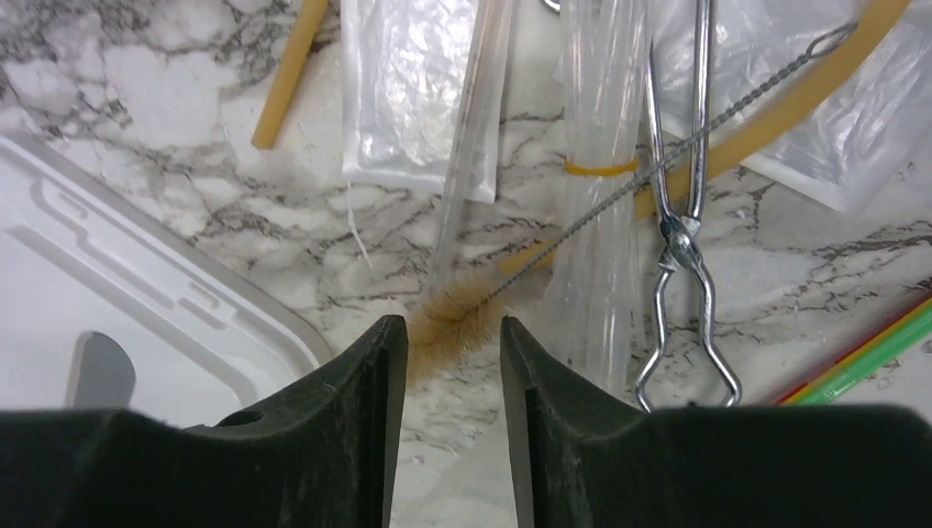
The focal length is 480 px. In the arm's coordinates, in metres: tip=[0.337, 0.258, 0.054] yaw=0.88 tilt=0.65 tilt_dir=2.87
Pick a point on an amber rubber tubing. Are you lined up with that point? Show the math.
Amber rubber tubing: pixel (833, 70)
Where the gripper would land if lowered vertically: (484, 289)
Error right in the picture ≈ 0.099 m
Error up in the picture ≈ 0.074 m
Picture right, in the arm's axes = (cos(yaw), sin(yaw)) = (cos(0.88), sin(0.88)) = (0.637, 0.771)
Picture up, in the arm's axes = (-sin(yaw), cos(yaw)) = (-0.771, 0.637)
Move = error right × picture right + error up × picture up = 0.099 × (0.637, 0.771) + 0.074 × (-0.771, 0.637) = (0.006, 0.123) m
New position = tip + move = (0.337, 0.258) + (0.006, 0.123) = (0.343, 0.381) m
Distance to move = √(0.006² + 0.123²) = 0.123 m
Lined up (within 0.02 m)? 0.123 ≥ 0.02, so no
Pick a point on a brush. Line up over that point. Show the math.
Brush: pixel (454, 321)
Where the gripper would land if lowered vertically: (484, 289)
Error right in the picture ≈ -0.013 m
Error up in the picture ≈ -0.016 m
Picture right, in the arm's axes = (cos(yaw), sin(yaw)) = (cos(0.88), sin(0.88)) = (0.637, 0.771)
Picture up, in the arm's axes = (-sin(yaw), cos(yaw)) = (-0.771, 0.637)
Move = error right × picture right + error up × picture up = -0.013 × (0.637, 0.771) + (-0.016) × (-0.771, 0.637) = (0.004, -0.020) m
New position = tip + move = (0.337, 0.258) + (0.004, -0.020) = (0.341, 0.238) m
Distance to move = √(0.004² + (-0.020)²) = 0.02040 m
Lined up to begin with (within 0.02 m)? 0.02040 ≥ 0.02, so no
